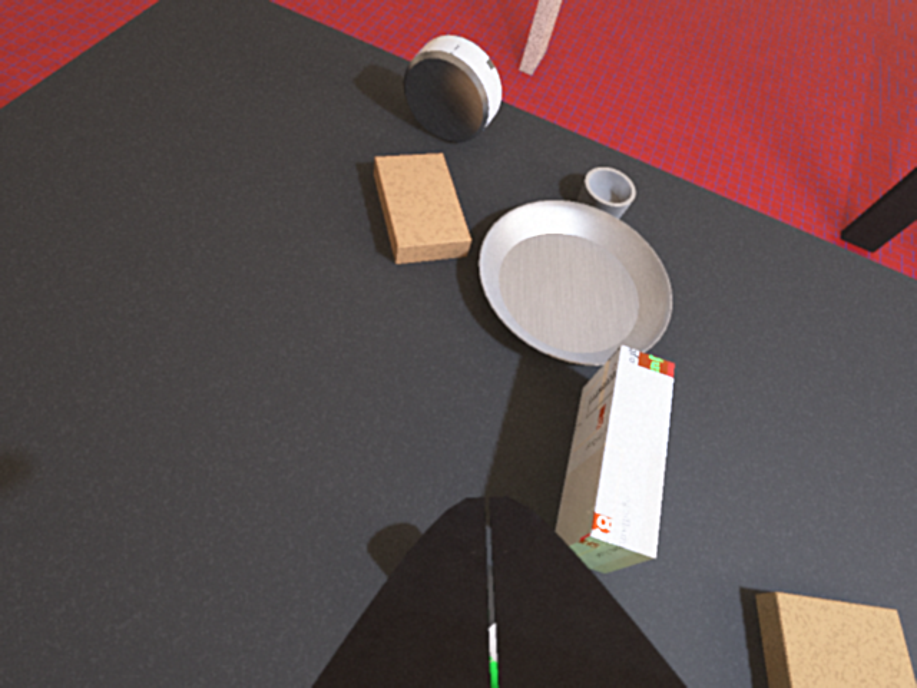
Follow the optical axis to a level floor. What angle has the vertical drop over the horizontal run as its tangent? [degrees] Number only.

59

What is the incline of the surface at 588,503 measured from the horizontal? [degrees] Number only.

90

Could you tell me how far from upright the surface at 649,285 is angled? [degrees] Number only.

50

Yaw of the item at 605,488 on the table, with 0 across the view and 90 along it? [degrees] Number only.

73

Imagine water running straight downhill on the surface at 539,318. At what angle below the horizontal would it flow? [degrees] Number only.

0

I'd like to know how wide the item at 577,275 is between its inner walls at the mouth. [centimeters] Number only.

16

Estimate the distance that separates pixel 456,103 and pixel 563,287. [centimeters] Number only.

19

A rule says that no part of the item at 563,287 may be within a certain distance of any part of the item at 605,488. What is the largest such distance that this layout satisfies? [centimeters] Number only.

1

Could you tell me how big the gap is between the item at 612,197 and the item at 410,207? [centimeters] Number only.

12

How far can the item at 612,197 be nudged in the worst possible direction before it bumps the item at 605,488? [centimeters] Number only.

17

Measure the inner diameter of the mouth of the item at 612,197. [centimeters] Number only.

4

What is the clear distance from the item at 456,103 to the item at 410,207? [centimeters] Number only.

4

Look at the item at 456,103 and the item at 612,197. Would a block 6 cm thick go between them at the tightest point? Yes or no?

Yes.

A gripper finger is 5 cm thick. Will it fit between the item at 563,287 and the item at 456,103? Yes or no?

Yes.

